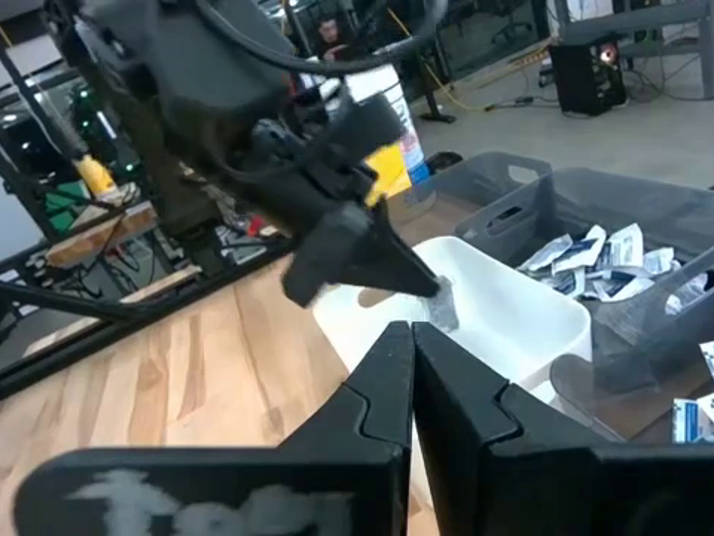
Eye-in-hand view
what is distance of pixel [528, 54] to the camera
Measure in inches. 182.1 in
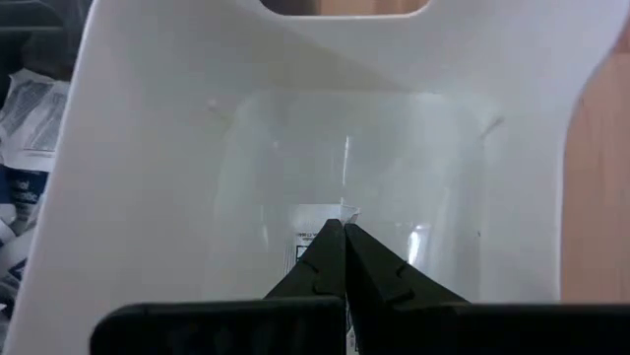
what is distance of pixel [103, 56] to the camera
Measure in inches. 3.6 in
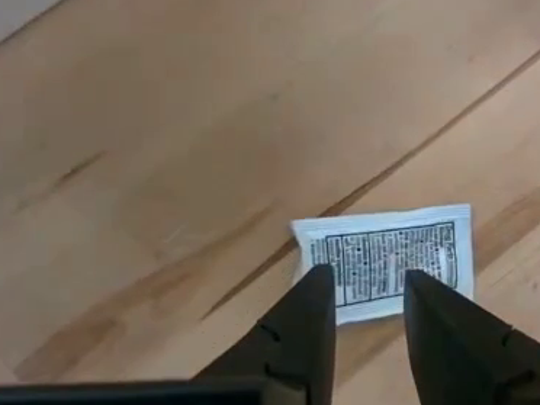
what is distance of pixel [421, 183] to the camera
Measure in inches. 5.6 in
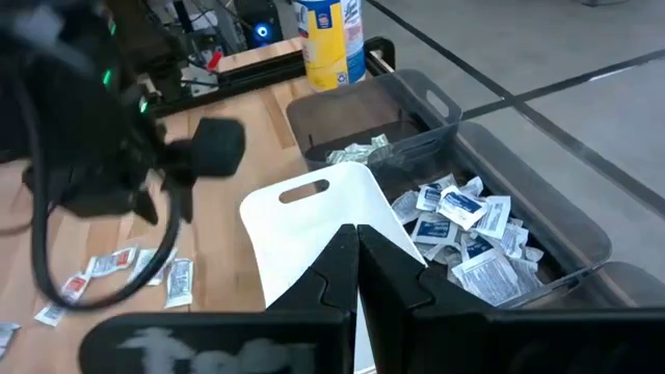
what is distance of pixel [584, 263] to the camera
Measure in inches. 10.6 in
